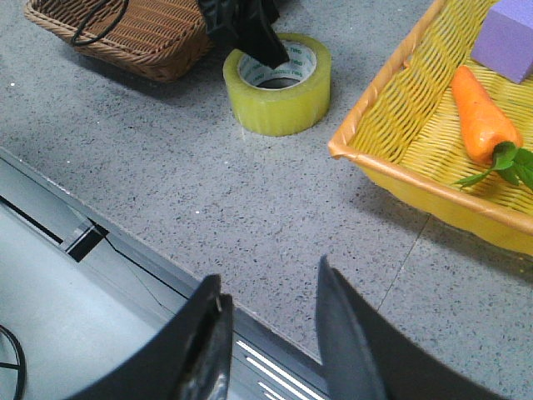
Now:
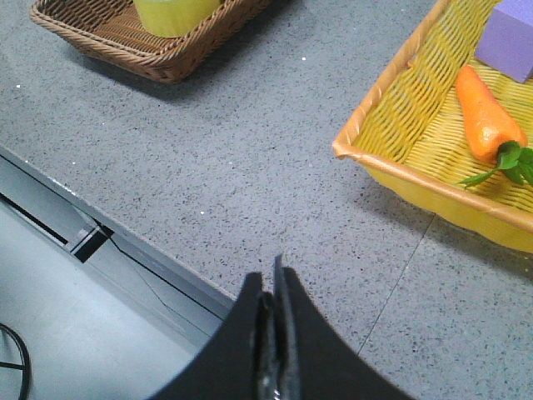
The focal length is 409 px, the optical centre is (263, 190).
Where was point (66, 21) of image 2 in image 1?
[61, 19]
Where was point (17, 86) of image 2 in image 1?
[12, 84]
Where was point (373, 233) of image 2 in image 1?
[368, 234]
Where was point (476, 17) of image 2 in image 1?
[473, 17]
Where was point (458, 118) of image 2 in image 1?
[454, 118]
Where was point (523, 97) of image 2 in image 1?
[519, 97]
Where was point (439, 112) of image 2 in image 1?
[435, 112]
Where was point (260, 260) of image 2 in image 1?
[255, 260]
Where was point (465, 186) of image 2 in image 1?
[461, 186]
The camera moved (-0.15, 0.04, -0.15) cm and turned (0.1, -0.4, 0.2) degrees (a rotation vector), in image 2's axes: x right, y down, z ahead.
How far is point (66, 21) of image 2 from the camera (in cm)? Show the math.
Match in image 1: (61, 19)
Lens distortion: small
Corrected for the turn = (61, 19) rotated by (-0.1, 0.4, -0.2) degrees = (64, 21)
Parallax in x = 64 - 66 = -2 px, too small to triangulate
Estimated depth ≈ 54.5 cm
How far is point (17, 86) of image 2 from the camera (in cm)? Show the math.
Match in image 1: (12, 84)
Lens distortion: small
Corrected for the turn = (12, 84) rotated by (-0.1, 0.4, -0.2) degrees = (16, 86)
Parallax in x = 16 - 17 = -1 px, too small to triangulate
Estimated depth ≈ 53.4 cm
